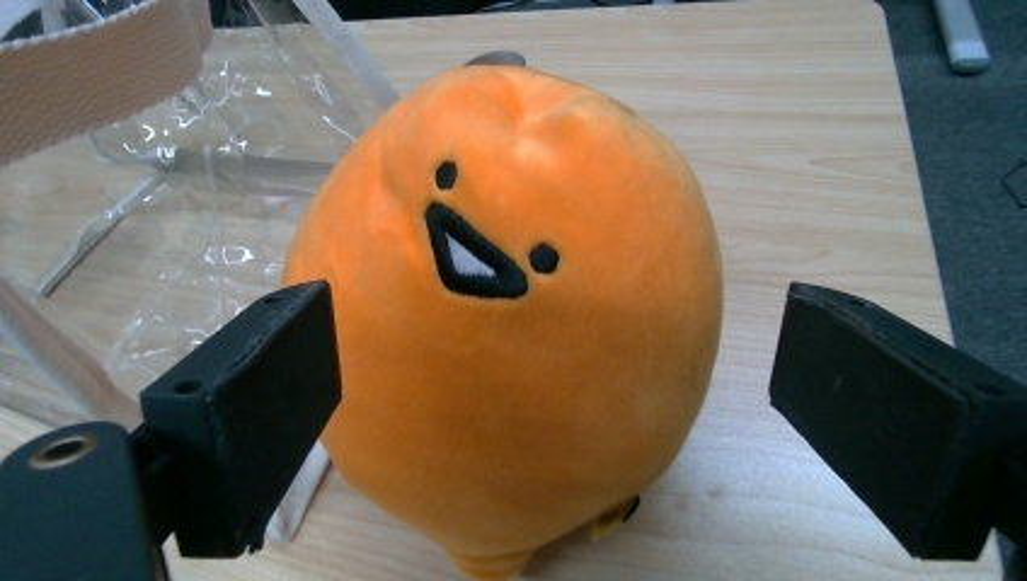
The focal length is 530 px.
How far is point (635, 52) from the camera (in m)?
0.356
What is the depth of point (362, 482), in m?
0.141
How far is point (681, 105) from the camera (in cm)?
31.2
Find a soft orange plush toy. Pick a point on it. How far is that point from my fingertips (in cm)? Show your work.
Where the fingertips would meet: pixel (554, 320), depth ≈ 11.2 cm
Soft orange plush toy: pixel (507, 238), depth ≈ 10.9 cm
Forward = object depth − fingertip depth = 10.9 − 11.2 = -0.3 cm
Right of the fingertips ≈ -1.0 cm
Down from the fingertips ≈ -1.7 cm
Straight-line distance = √(forward² + right² + down²) = √((-0.3)² + (-1.0)² + (-1.7)²) = 2.0 cm
